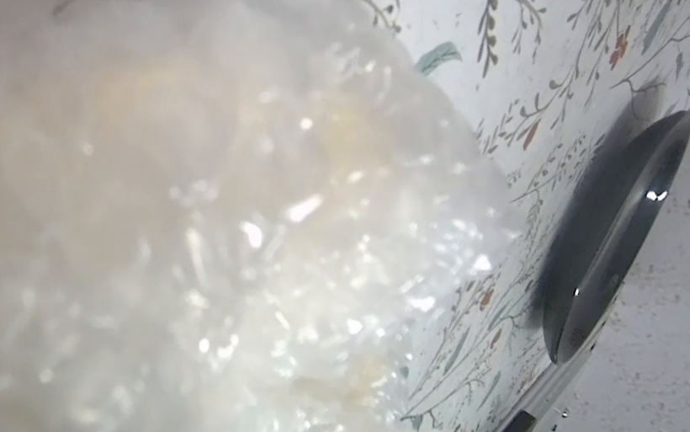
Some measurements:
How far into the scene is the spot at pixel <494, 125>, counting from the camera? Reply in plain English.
Roughly 21.5 cm.
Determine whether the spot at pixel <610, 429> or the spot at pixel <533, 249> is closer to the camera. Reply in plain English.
I'd say the spot at pixel <533, 249>.
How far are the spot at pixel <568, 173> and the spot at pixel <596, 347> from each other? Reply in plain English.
Roughly 43.3 cm in a straight line.
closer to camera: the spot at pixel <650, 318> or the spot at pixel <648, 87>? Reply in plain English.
The spot at pixel <648, 87>.
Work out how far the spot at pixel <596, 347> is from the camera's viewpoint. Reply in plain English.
70.2 cm.
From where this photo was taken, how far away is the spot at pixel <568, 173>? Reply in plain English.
Close to 31.7 cm.
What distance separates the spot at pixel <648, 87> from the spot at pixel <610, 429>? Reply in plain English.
Somewhere around 46.1 cm.
